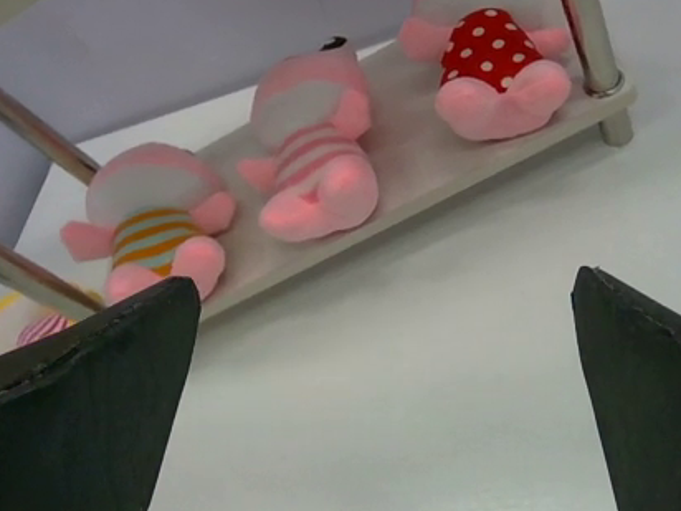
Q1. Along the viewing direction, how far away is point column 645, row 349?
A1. I'd say 10.3 cm.

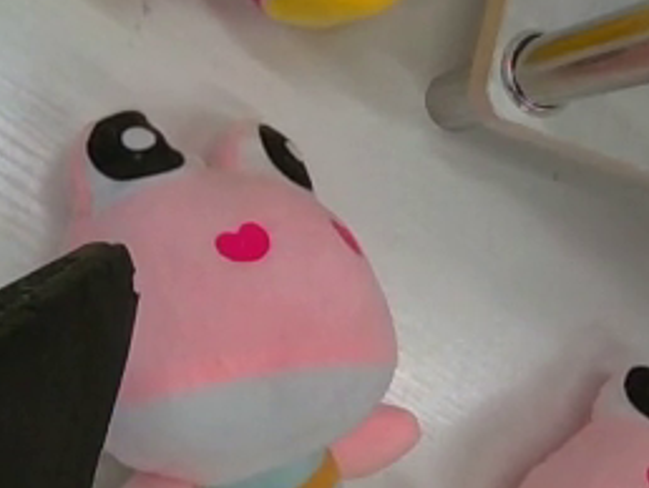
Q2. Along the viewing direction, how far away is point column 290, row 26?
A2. I'd say 37.3 cm.

